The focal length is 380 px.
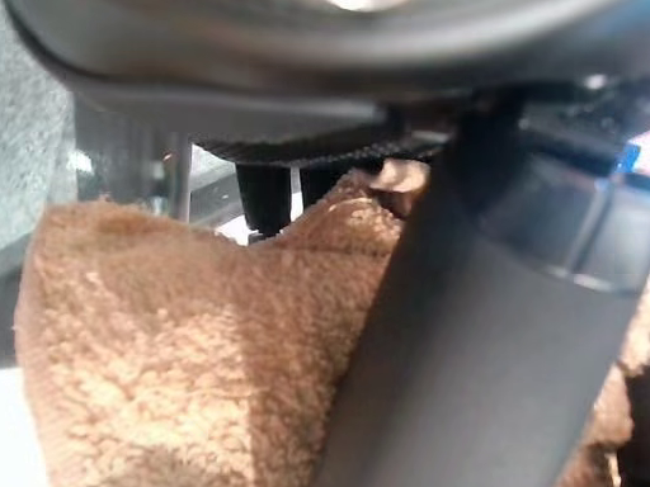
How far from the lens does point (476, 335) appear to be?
2.37 inches

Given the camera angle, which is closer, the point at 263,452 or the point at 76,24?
the point at 76,24

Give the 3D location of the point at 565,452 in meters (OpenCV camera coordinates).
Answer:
(0.041, 0.036, 0.061)

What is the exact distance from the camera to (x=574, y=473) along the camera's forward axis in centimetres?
7.4

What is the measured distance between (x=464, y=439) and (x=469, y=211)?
1.54 inches

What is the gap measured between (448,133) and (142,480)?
3.32 inches

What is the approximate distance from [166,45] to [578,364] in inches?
2.98

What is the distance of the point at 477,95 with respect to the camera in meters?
0.06

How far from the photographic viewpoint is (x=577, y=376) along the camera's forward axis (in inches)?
2.26

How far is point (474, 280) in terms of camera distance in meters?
0.06

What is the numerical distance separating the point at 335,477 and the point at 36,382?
59 millimetres

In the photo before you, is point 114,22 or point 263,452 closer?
point 114,22

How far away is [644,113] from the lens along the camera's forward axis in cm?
5.5

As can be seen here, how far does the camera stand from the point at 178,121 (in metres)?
0.07

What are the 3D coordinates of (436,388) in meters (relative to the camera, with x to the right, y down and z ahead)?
(0.019, 0.025, 0.063)

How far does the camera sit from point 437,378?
0.06 meters

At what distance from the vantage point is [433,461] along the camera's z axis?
0.210ft

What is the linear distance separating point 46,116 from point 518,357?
597mm

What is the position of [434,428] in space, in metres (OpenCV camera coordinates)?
(0.019, 0.032, 0.064)
